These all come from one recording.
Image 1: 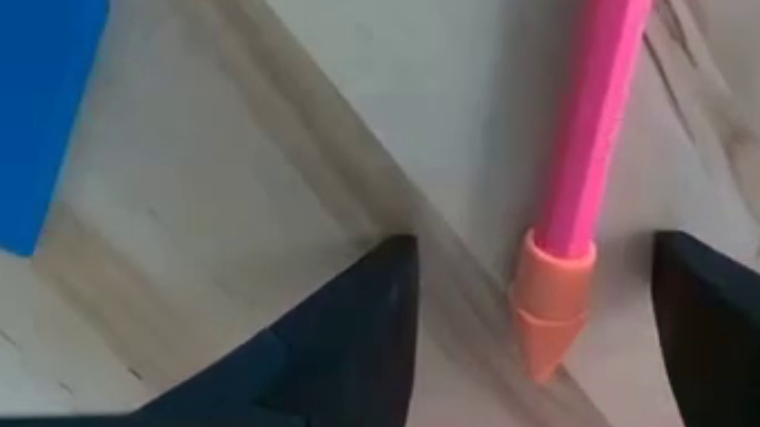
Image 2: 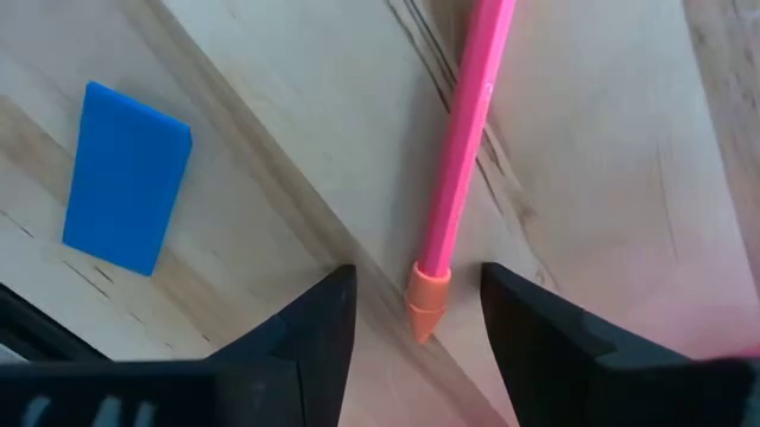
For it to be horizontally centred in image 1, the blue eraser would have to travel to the right.
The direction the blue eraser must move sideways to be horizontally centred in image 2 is right.
